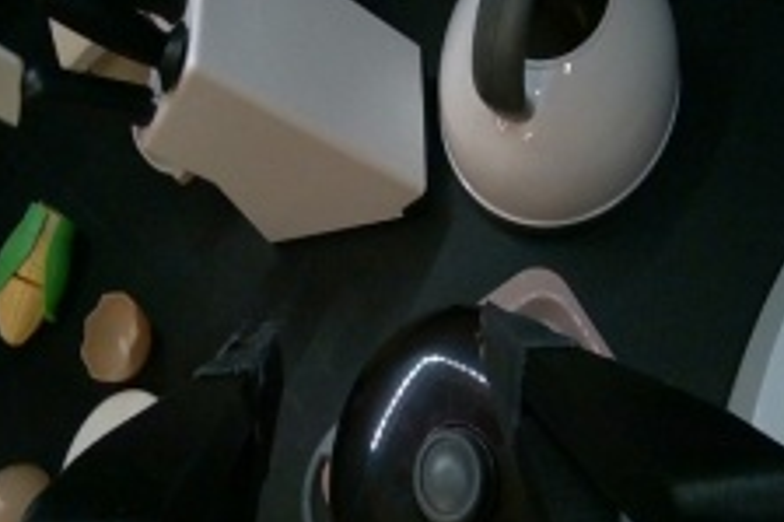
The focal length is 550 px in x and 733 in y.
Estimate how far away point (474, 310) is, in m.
0.22
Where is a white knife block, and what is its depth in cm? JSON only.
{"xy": [299, 75], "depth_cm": 25.5}
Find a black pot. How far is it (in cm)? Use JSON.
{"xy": [432, 513], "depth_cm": 19.2}
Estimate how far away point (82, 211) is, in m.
0.42
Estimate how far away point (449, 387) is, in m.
0.21
